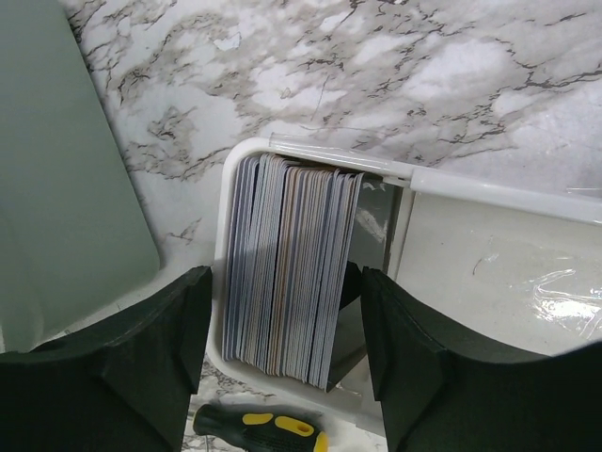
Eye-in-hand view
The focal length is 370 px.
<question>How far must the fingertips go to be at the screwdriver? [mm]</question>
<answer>111 mm</answer>
